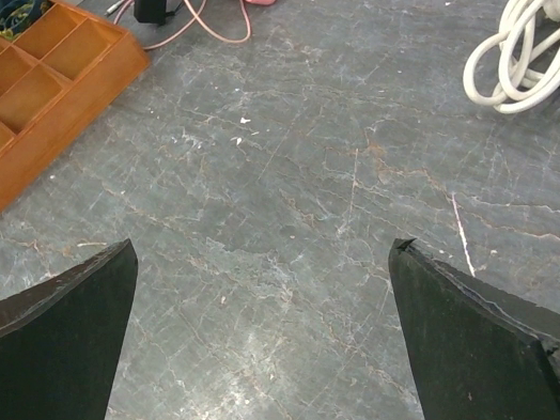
<question>How far is the point at x=201, y=239 from me, looking through this camera?
[A] 4 centimeters
[B] 40 centimeters
[C] 8 centimeters
[D] 18 centimeters</question>
<answer>[B] 40 centimeters</answer>
<question>quick q: the point at x=487, y=226 under 70 centimeters from the cam?
[A] Yes
[B] No</question>
<answer>[A] Yes</answer>
<question>Give an estimate of the distance between the point at x=304, y=113 and the point at x=201, y=239.
[A] 45 centimeters
[B] 15 centimeters
[C] 9 centimeters
[D] 26 centimeters</question>
<answer>[B] 15 centimeters</answer>
<question>Need to know the nearer one: the point at x=141, y=74 or the point at x=526, y=46.
[A] the point at x=141, y=74
[B] the point at x=526, y=46</question>
<answer>[B] the point at x=526, y=46</answer>
<question>the depth at the point at x=304, y=113?
[A] 44 centimeters
[B] 144 centimeters
[C] 80 centimeters</question>
<answer>[A] 44 centimeters</answer>
